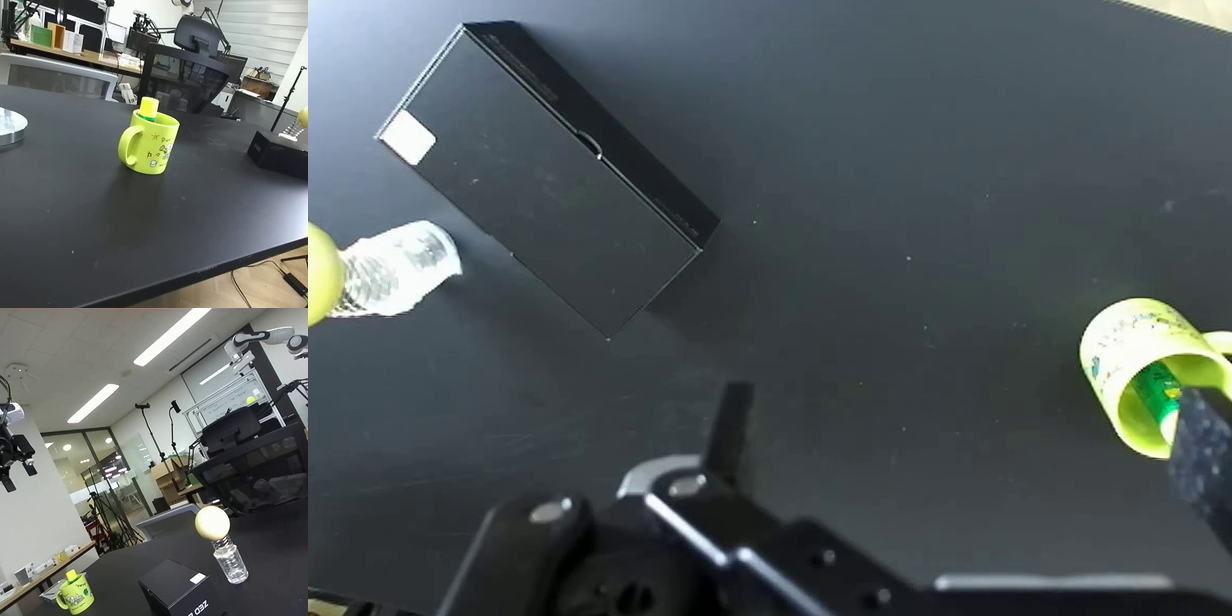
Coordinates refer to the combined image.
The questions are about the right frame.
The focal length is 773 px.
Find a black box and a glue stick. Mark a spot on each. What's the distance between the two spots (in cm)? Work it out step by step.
Black box: pixel (542, 181), depth ≈ 50.9 cm
Glue stick: pixel (1158, 391), depth ≈ 55.7 cm
Gap in the image plane ≈ 44.9 cm
Depth gap = 55.7 − 50.9 = 4.8 cm
Distance = √(gap in the image plane² + depth gap²) = √(44.9² + 4.8²) = 45.2 cm
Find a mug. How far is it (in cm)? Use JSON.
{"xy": [1131, 343], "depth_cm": 54.0}
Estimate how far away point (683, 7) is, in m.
0.534
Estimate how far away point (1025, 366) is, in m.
0.627
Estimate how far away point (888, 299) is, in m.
0.610
